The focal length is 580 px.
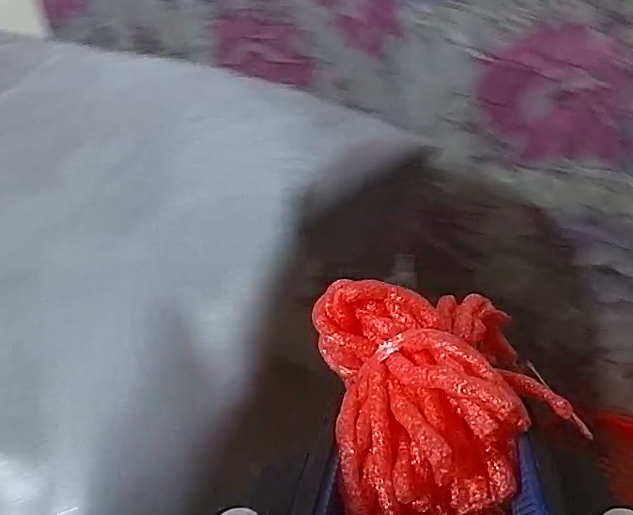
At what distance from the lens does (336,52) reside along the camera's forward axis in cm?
43.7

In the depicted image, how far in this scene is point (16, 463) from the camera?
14.9cm

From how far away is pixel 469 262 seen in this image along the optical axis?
0.476m

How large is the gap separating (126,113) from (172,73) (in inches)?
1.51

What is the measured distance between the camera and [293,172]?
0.628ft

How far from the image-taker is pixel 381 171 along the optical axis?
22.4cm

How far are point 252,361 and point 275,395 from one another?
1.4cm

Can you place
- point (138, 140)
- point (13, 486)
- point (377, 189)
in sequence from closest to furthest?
point (13, 486)
point (377, 189)
point (138, 140)

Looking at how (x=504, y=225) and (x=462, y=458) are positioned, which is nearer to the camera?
(x=462, y=458)

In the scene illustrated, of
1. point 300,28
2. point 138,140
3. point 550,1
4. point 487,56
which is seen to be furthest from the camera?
point 300,28

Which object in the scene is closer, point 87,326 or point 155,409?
point 155,409

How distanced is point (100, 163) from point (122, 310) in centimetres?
10.0

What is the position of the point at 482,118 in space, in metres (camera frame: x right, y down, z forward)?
(0.111, -0.096, 0.376)

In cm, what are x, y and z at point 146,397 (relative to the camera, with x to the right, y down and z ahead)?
(-4.9, 3.9, 15.6)

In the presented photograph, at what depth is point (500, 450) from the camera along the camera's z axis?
97 mm

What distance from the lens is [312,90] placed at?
0.483 meters

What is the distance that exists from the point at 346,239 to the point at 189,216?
2.14 inches

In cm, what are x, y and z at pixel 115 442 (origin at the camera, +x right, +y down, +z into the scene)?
(-5.8, 5.0, 15.0)

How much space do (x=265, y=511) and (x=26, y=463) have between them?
0.105 metres

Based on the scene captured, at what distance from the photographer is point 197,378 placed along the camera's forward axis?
0.522 ft

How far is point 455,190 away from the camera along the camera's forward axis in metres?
0.436

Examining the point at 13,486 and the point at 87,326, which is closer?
the point at 13,486
